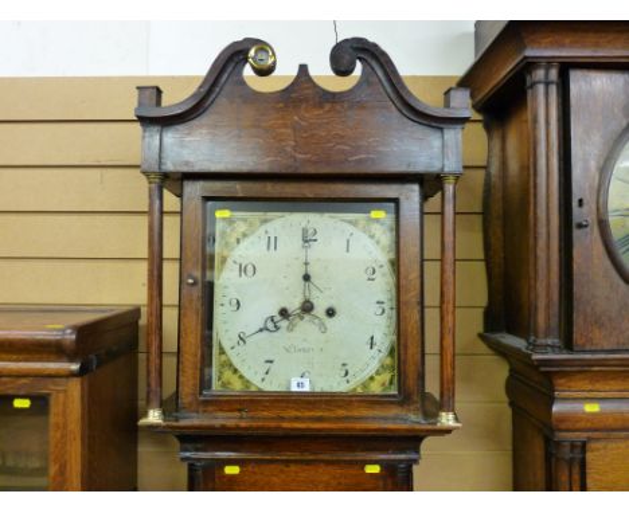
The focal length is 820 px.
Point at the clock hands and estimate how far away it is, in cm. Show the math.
Pixel: (307, 274)
Opposite edges: (308, 226), (308, 312)
Span in pixels = 312 - 226 = 86 px
True span ≈ 15.3 cm
Distance from the camera = focal length * true span / span in pixels = 820 * 15.3 / 86 = 145.9 cm
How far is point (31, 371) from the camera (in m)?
1.40
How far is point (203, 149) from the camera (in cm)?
140.5
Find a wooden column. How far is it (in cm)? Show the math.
Pixel: (153, 250)
Opposite edges: (151, 86), (156, 422)
Span in pixels = sqrt((156 - 151)^2 + (422 - 86)^2) = 336 px
True span ≈ 57.8 cm
Distance from the camera = focal length * true span / span in pixels = 820 * 57.8 / 336 = 141.1 cm
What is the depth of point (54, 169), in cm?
178.5
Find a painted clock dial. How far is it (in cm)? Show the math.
Pixel: (304, 298)
Opposite edges: (299, 204), (311, 391)
Span in pixels = sqrt((311 - 299)^2 + (391 - 204)^2) = 187 px
True span ≈ 33.1 cm
Distance from the camera = focal length * true span / span in pixels = 820 * 33.1 / 187 = 145.1 cm
